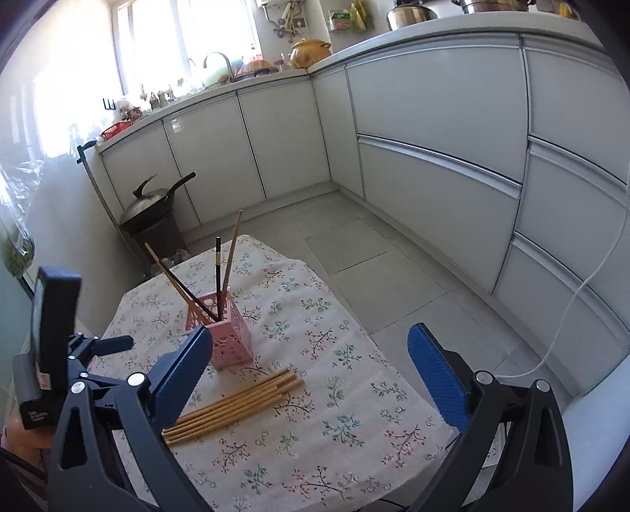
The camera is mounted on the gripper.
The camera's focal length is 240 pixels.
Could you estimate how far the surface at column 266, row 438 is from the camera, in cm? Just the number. 25
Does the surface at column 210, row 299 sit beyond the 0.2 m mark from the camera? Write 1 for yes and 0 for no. 1
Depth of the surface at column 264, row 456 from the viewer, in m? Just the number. 0.23
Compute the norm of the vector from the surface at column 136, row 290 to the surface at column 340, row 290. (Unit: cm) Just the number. 67
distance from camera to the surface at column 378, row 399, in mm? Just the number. 269
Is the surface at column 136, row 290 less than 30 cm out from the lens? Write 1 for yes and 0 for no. 0
